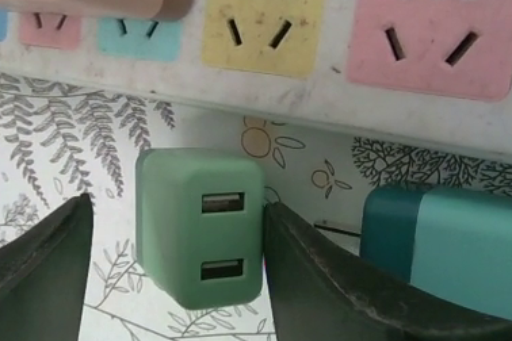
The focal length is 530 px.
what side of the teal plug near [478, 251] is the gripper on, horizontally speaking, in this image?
Left.
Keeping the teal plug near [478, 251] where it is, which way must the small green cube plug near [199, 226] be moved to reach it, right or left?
Right.
